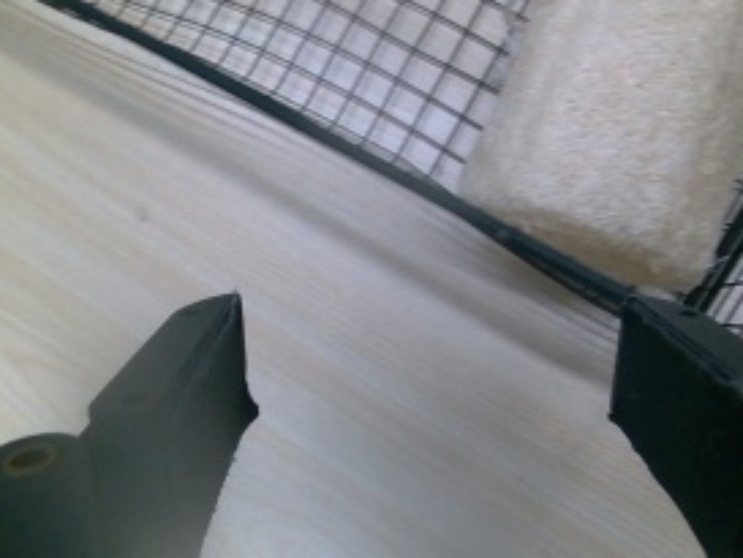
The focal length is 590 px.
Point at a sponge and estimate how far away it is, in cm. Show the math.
Position in the image: (605, 161)
Opposite edges: (508, 71), (740, 141)
Size in pixels = sqrt((740 - 508)^2 + (141 - 71)^2) = 242 px
True size: about 5.6 cm
Distance = focal length * true size / size in pixels = 590 * 5.6 / 242 = 13.7 cm
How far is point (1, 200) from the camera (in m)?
0.248
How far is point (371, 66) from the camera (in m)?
0.213
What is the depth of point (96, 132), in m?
0.238
